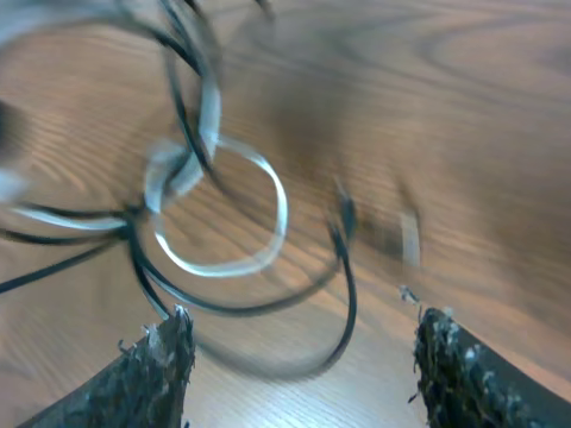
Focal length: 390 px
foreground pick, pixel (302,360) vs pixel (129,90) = pixel (302,360)
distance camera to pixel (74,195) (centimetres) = 45.5
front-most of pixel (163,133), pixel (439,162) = pixel (439,162)
